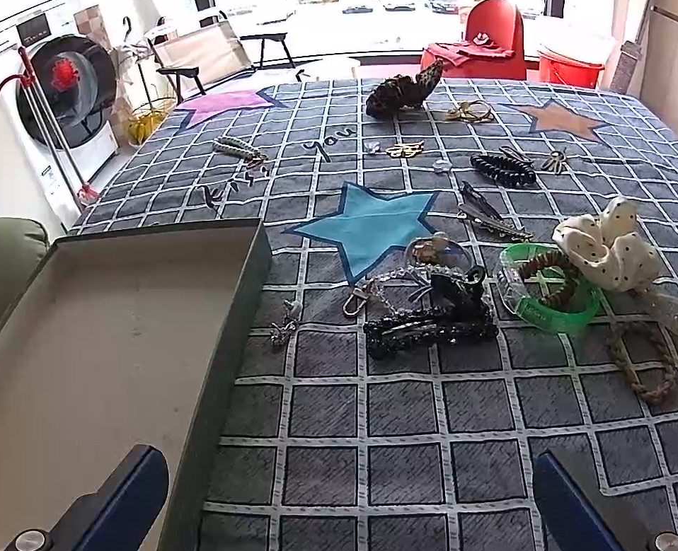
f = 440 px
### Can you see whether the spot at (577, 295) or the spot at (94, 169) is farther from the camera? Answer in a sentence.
The spot at (94, 169) is the farther one.

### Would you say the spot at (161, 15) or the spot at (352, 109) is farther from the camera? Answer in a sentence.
The more distant is the spot at (161, 15).

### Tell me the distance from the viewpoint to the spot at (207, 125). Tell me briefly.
57.1 centimeters or so.

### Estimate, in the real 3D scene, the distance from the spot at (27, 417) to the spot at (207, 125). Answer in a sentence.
It's about 45.2 centimeters.

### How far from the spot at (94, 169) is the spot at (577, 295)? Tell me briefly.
Roughly 204.4 centimeters in a straight line.

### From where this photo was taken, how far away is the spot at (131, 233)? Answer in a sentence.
The spot at (131, 233) sits about 33.3 centimeters away.

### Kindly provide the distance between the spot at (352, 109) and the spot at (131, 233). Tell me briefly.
About 33.8 centimeters, straight-line.

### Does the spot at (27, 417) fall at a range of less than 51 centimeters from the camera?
yes

